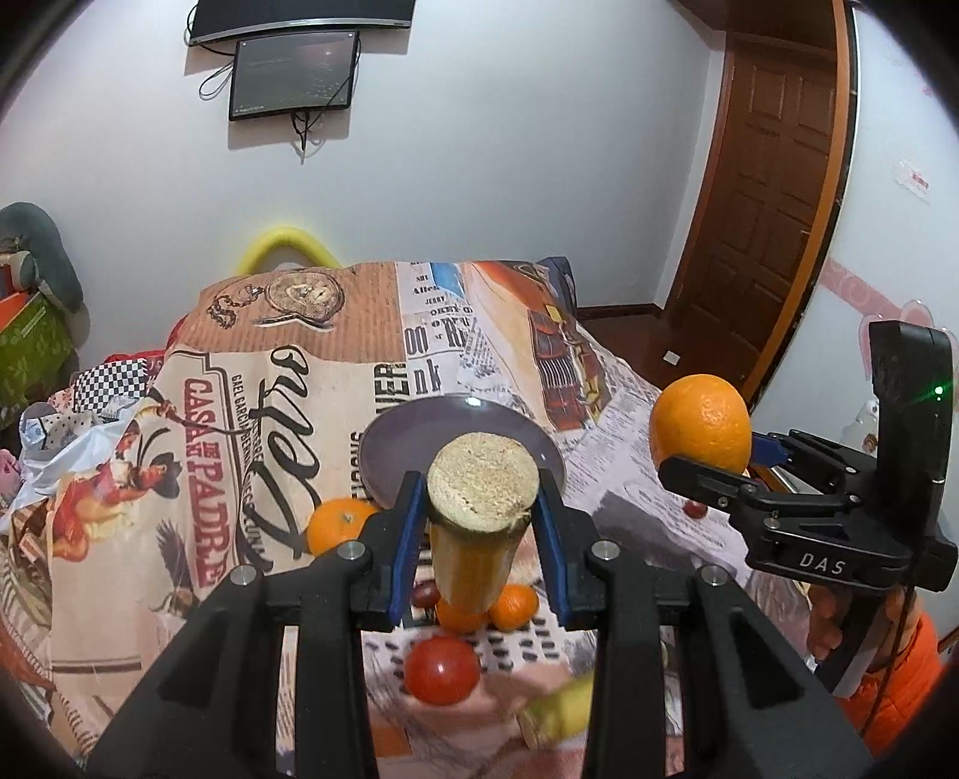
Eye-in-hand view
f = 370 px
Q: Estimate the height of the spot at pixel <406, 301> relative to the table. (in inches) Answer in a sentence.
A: The spot at pixel <406, 301> is 0.6 inches above the table.
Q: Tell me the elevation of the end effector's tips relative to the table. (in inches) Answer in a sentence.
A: The fingertips are 6.4 inches off the table.
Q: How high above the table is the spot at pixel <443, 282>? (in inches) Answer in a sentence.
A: Relative to the table, the height of the spot at pixel <443, 282> is 1.4 inches.
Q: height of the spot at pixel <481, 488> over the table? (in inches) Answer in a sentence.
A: Measured up from the table, the spot at pixel <481, 488> is at 7.1 inches.
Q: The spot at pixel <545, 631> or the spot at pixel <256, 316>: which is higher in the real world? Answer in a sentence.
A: The one that's higher is the spot at pixel <256, 316>.
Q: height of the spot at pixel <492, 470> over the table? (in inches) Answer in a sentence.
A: Measured up from the table, the spot at pixel <492, 470> is at 7.1 inches.
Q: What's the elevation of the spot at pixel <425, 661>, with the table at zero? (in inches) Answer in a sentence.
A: Relative to the table, the height of the spot at pixel <425, 661> is 1.5 inches.
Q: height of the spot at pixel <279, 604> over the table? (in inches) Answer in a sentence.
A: Measured up from the table, the spot at pixel <279, 604> is at 7.4 inches.
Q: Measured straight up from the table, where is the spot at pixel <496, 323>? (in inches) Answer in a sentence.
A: Measured up from the table, the spot at pixel <496, 323> is at 0.7 inches.
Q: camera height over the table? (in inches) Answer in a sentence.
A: The camera is 10.6 inches above the table.
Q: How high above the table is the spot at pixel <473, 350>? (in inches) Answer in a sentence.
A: Relative to the table, the height of the spot at pixel <473, 350> is 0.0 inches.
